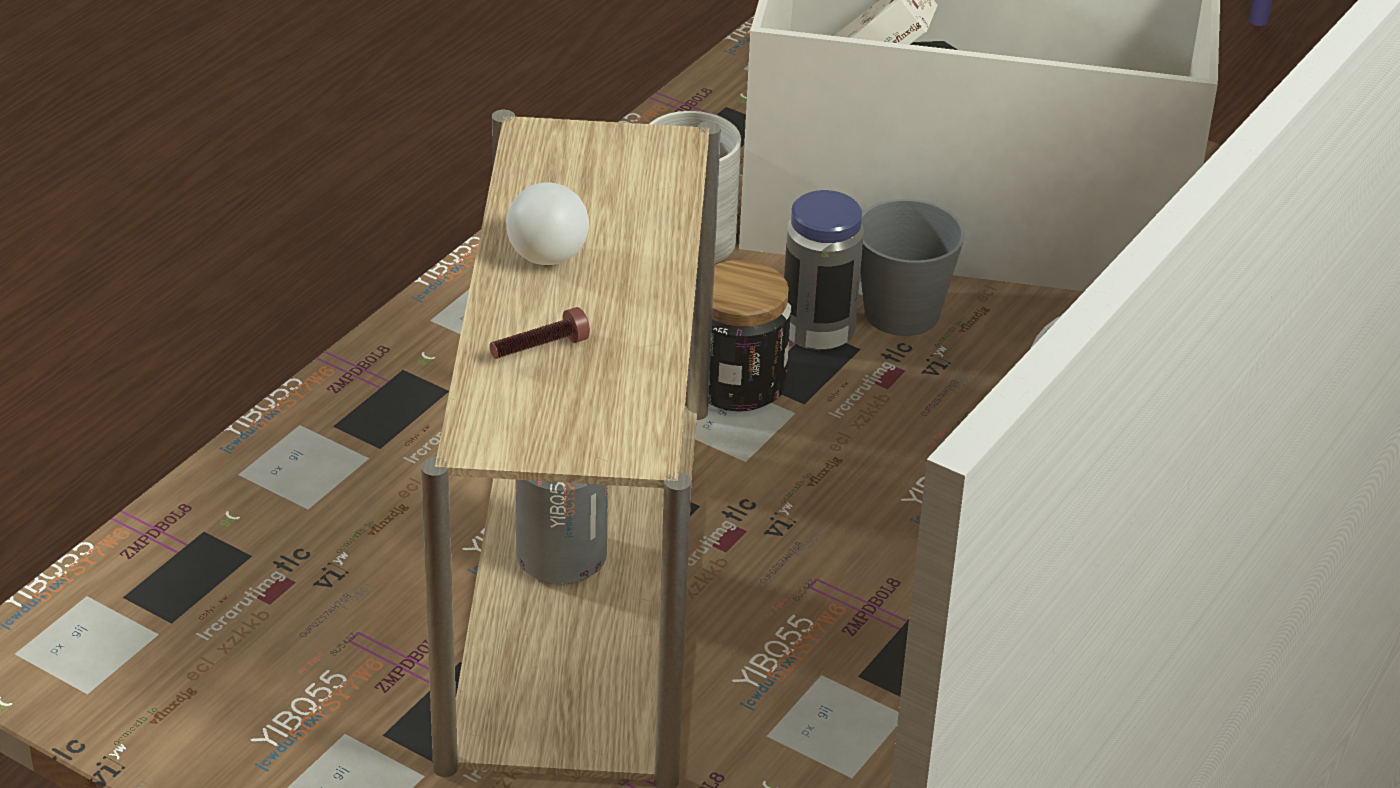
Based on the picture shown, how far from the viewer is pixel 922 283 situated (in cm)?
225.7

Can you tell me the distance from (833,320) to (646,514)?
0.263 m

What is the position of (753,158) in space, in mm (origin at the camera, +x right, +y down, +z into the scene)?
(45, -199, 2330)

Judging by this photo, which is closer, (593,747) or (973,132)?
(593,747)

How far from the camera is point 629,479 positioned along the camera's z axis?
1.730 m

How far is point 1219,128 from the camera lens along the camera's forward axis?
3839 millimetres

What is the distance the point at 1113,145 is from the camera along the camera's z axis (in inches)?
89.16

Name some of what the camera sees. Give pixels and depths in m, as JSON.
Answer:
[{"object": "ball", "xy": [547, 223], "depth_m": 1.863}, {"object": "cup", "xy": [908, 264], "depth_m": 2.240}]

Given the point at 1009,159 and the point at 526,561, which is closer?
the point at 526,561

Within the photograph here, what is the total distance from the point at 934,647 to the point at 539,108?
8.448 feet

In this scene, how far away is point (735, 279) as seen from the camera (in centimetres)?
218.6

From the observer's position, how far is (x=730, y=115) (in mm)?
2555

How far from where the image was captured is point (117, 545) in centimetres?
206.9

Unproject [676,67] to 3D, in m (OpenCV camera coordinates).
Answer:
(-0.033, -0.464, 3.915)

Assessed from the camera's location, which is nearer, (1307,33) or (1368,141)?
(1368,141)

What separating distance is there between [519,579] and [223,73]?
1985 mm

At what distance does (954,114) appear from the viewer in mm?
2271

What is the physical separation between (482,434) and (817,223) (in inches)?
20.96
